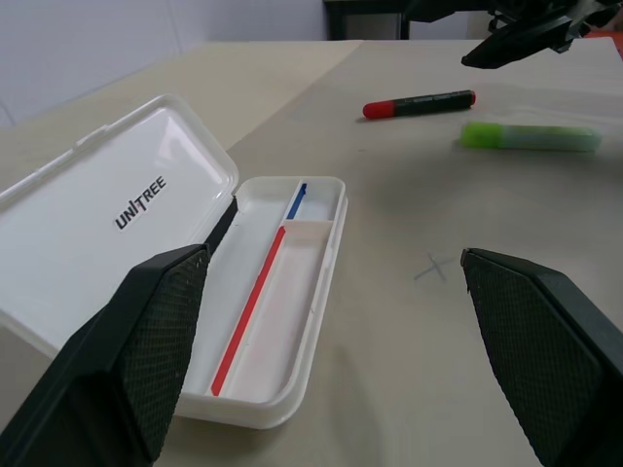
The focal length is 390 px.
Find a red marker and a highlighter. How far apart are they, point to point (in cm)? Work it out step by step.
Red marker: pixel (419, 102), depth ≈ 43.0 cm
Highlighter: pixel (531, 136), depth ≈ 34.1 cm
Difference in the image plane ≈ 9.7 cm
Depth difference = 43.0 - 34.1 = 8.9 cm
Distance = √(difference in the image plane² + depth difference²) = √(9.7² + 8.9²) = 13.2 cm
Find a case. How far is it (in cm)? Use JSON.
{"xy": [326, 208], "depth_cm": 28.8}
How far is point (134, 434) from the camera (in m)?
0.063
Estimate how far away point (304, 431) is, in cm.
16.4
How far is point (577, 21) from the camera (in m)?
0.270
